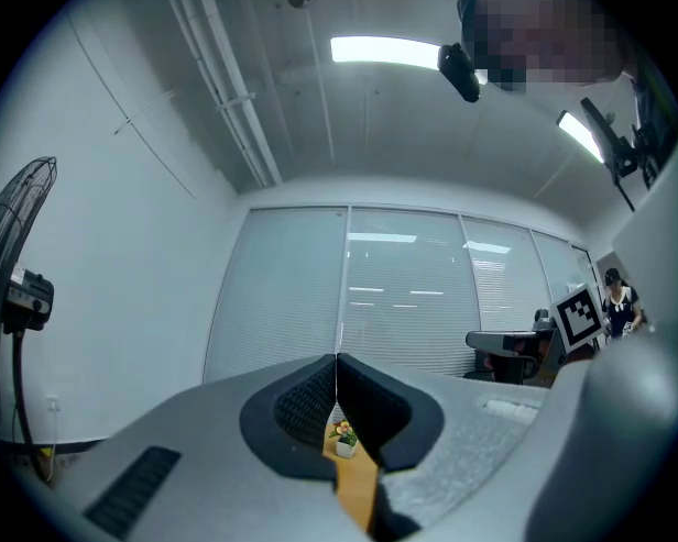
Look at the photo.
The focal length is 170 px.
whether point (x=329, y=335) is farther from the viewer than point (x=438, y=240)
No.

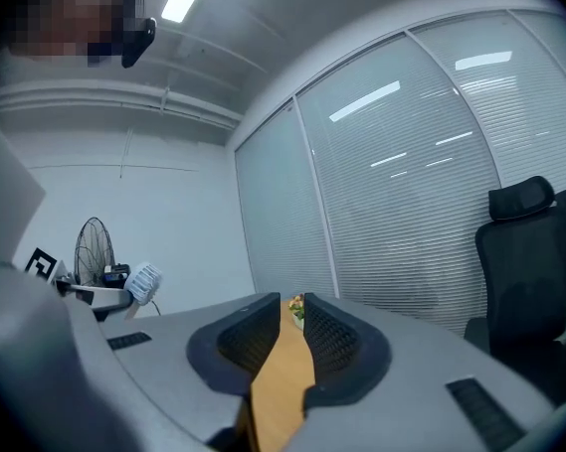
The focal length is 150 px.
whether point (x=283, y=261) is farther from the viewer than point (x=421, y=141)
Yes.

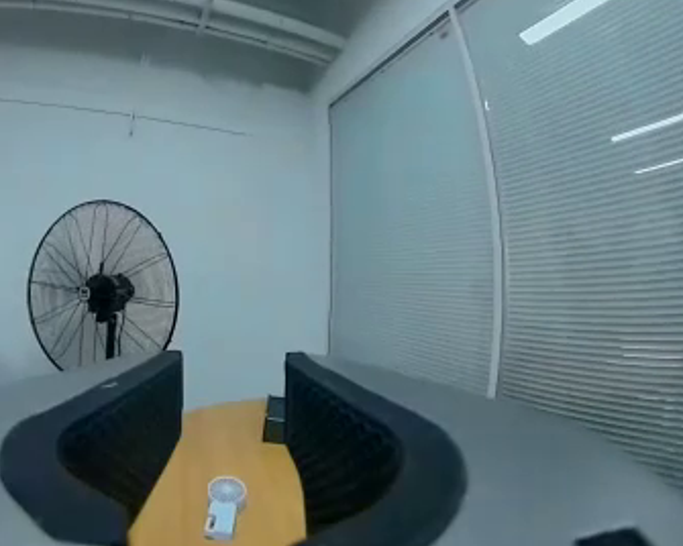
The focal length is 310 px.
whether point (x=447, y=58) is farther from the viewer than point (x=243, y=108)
No.

